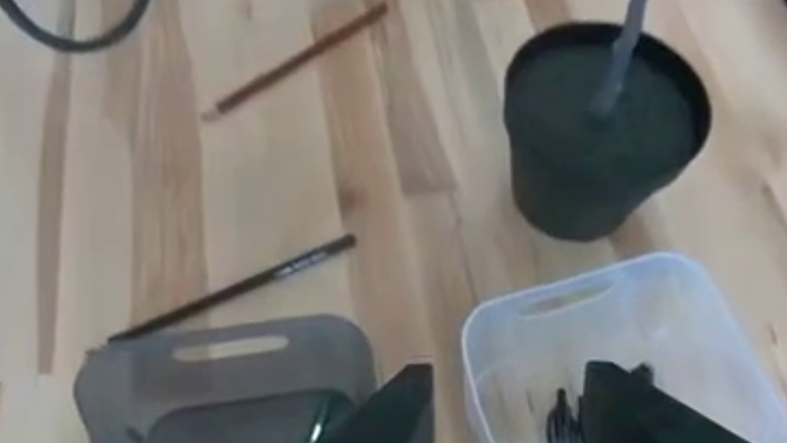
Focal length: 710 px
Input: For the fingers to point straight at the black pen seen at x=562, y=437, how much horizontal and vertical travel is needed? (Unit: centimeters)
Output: 5.8 right, then 17.7 down
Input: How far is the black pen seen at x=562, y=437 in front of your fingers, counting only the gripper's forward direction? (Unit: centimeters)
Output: 24.7
